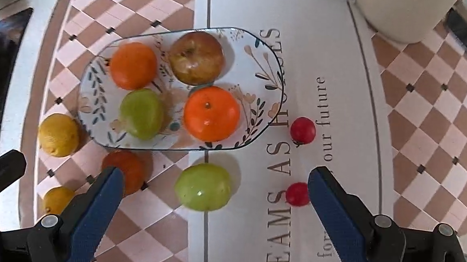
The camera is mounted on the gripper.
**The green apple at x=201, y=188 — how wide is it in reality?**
6 cm

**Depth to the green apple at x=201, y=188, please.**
25 cm

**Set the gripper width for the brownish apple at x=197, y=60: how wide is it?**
6 cm

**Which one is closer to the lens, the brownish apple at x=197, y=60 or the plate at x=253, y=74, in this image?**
the brownish apple

